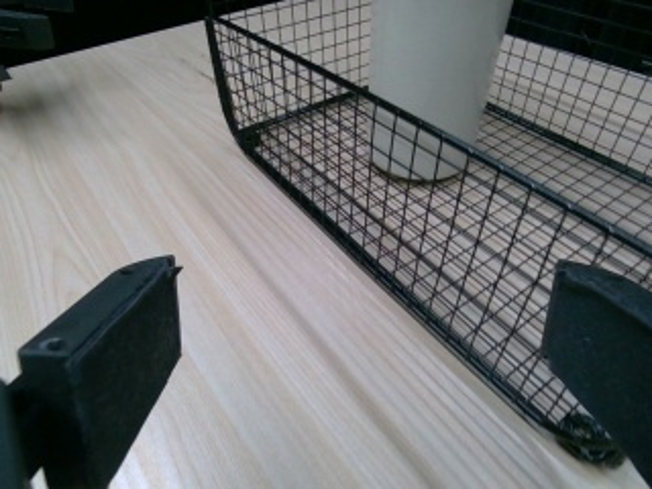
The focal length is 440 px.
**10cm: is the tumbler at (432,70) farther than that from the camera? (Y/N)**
Y

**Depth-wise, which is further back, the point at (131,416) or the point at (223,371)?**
point at (223,371)

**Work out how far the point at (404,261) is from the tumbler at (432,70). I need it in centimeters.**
11.1

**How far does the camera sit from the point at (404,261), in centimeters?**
26.1

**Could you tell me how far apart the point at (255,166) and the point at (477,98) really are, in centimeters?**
16.3

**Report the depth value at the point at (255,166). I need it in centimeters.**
33.8

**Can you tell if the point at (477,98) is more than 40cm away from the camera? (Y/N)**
N

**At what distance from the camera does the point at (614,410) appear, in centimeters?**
7.6

